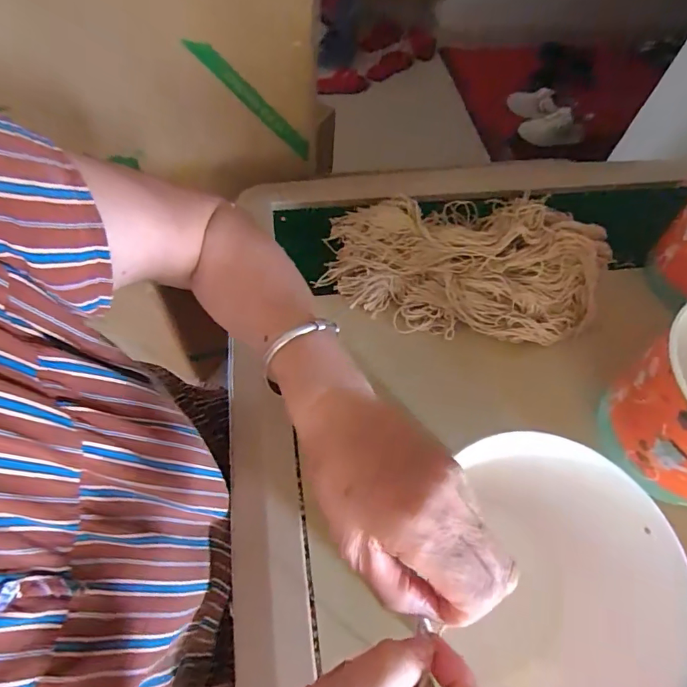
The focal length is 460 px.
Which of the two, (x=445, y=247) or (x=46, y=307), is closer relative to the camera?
(x=46, y=307)

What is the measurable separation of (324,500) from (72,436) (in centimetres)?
14.2

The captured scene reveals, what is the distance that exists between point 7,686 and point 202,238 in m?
0.271

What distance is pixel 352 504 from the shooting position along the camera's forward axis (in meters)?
0.227

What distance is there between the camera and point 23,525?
0.773ft

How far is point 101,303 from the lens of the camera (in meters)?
0.295

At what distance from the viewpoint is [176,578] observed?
1.127 ft

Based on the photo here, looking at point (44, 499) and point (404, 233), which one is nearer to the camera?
point (44, 499)

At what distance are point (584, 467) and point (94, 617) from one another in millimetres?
324

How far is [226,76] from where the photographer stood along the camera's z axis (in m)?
0.565

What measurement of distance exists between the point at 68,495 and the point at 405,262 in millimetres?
373

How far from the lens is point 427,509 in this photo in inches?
8.29

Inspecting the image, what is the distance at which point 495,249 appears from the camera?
0.502 meters

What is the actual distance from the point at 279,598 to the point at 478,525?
22.0 cm

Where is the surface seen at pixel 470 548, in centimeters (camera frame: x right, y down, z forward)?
(6.0, 9.7, 21.8)

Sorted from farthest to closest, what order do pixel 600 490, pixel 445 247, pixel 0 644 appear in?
pixel 445 247
pixel 600 490
pixel 0 644

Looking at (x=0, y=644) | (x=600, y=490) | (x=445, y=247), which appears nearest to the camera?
(x=0, y=644)

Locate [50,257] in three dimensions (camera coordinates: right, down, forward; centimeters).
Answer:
(-15.9, -4.6, 25.1)

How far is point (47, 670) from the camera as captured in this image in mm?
244

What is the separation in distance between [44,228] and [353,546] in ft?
0.766

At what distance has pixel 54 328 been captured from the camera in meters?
0.269

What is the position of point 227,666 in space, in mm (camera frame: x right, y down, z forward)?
(-119, 331, 474)
